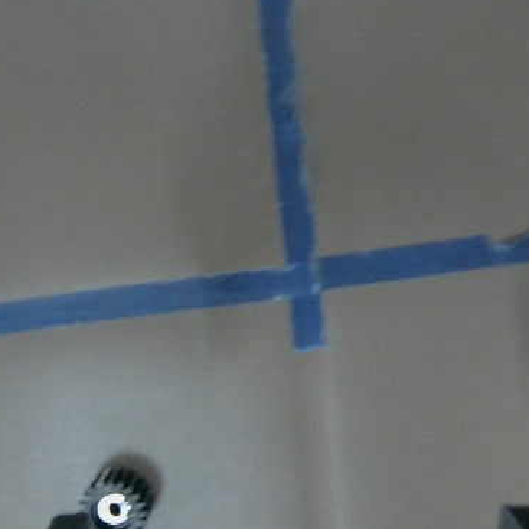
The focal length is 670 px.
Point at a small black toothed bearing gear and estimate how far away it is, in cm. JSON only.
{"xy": [117, 502], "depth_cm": 22.0}
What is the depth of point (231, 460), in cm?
21.7
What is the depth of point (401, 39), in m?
0.193
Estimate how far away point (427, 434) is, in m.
0.212
